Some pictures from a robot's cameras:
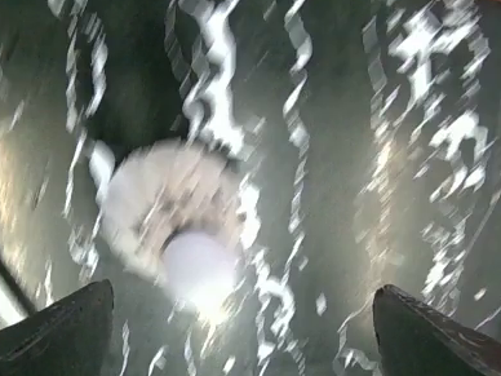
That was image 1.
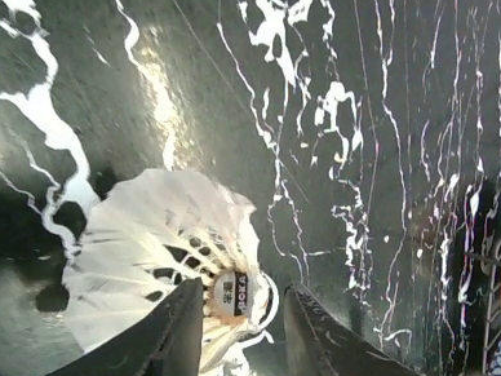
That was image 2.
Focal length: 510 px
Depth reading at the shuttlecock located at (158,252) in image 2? 0.167 metres.
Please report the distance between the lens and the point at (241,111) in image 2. 0.201 metres.
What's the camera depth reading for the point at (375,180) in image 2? 0.278 metres.
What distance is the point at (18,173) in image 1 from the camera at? 0.216 metres.
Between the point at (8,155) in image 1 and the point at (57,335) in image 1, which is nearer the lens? The point at (57,335) in image 1.
